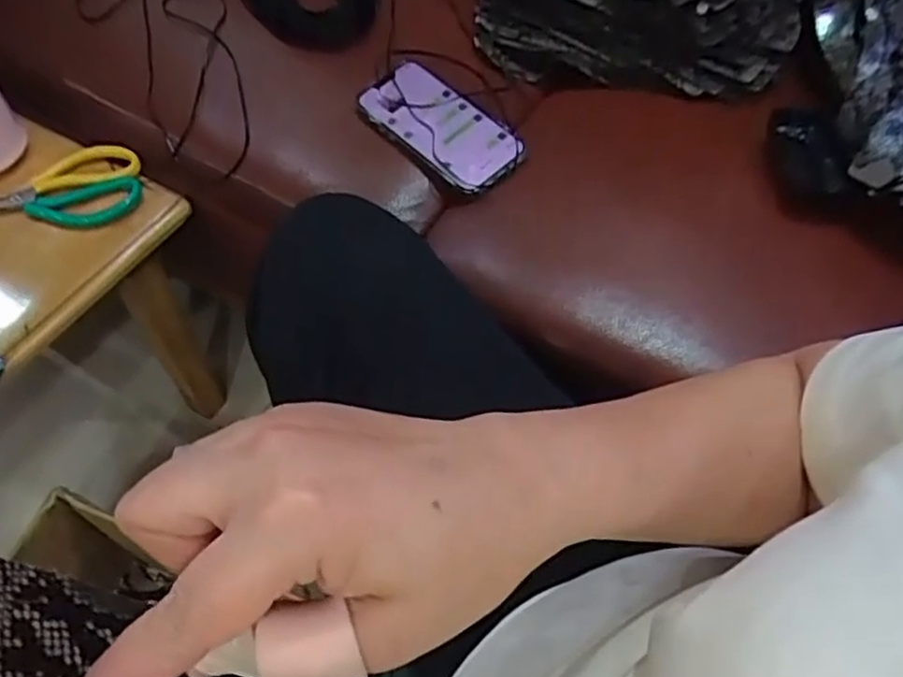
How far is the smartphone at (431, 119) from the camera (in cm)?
64.3
